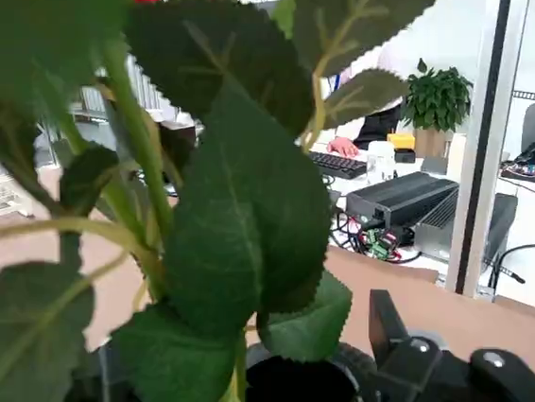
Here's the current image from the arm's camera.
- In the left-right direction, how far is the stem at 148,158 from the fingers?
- Left 1.2 in.
